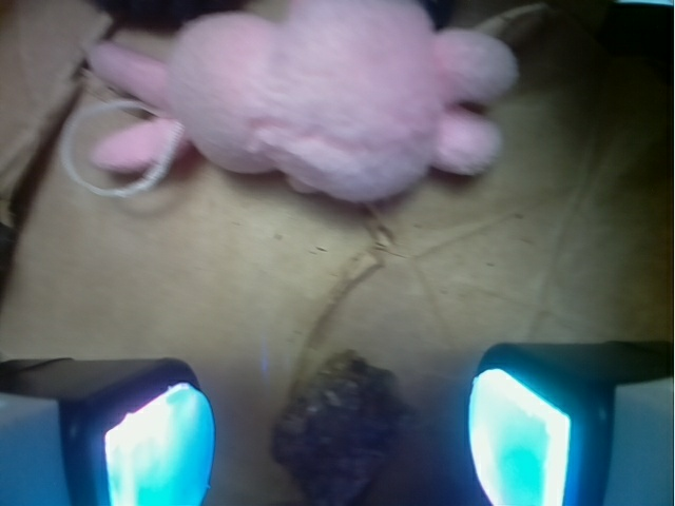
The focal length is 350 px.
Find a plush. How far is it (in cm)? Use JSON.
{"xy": [345, 95], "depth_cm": 6.3}
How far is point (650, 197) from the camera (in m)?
0.088
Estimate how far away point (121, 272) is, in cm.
10.5
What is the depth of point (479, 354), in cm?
10.0
